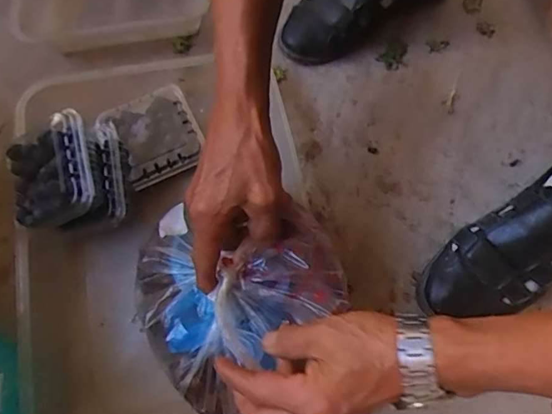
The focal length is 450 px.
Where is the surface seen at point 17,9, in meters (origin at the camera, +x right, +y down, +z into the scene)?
(-0.305, -0.233, 0.520)

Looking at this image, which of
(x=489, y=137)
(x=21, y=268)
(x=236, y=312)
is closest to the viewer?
(x=236, y=312)

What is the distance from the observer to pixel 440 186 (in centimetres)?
53.6

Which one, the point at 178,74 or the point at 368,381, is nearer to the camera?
the point at 368,381

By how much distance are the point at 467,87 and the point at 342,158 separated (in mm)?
194

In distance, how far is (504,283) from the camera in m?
0.456

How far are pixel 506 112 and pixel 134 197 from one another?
46.4cm

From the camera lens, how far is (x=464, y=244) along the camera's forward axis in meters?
0.469

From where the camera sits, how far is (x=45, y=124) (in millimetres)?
487

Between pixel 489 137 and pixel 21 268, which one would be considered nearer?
pixel 21 268

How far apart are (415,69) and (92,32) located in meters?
0.411

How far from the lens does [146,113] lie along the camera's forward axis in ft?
1.660

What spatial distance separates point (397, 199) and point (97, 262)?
13.54 inches

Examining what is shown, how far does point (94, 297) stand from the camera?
46.6cm

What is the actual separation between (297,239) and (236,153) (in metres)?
0.103

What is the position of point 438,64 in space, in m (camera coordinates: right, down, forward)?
(0.214, -0.187, 0.595)

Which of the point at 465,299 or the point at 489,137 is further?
the point at 489,137

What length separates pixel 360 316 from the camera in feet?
0.949

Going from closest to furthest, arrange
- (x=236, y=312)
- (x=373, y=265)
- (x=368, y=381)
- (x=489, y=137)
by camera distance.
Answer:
(x=368, y=381), (x=236, y=312), (x=373, y=265), (x=489, y=137)

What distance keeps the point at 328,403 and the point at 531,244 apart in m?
0.294

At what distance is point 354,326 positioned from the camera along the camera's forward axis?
28.5 cm

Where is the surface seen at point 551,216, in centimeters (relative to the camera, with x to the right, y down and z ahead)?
(26.2, 0.9, 43.6)

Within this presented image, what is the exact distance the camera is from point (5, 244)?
1.621 ft
